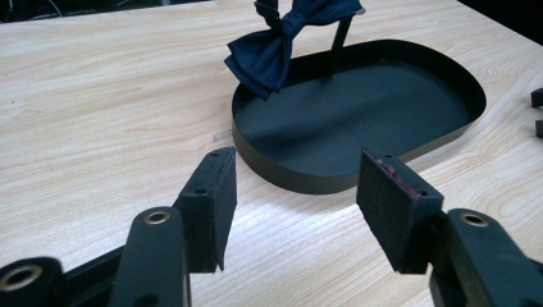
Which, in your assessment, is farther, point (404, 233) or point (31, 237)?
point (31, 237)

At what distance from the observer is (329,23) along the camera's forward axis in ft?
0.723

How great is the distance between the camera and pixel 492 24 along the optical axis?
499 mm

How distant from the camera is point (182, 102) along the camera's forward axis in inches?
11.38

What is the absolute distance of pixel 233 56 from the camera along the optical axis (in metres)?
0.221

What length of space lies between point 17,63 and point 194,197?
0.356m

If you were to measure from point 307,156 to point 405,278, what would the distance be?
4.88 inches

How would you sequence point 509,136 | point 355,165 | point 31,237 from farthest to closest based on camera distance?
point 509,136 → point 355,165 → point 31,237

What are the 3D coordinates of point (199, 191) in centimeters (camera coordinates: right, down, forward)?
(-1.9, 1.0, 7.6)

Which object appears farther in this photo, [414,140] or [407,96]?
[407,96]

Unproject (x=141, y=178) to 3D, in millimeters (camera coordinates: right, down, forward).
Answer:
(-107, 21, 229)

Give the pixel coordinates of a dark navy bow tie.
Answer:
[279, 35]

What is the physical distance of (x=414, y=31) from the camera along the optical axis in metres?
0.450

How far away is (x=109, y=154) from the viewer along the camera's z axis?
24.0 centimetres

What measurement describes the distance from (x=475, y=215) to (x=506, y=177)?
0.279m

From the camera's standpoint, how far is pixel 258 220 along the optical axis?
218mm

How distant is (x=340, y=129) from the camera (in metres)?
0.286

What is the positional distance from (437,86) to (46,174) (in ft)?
1.411
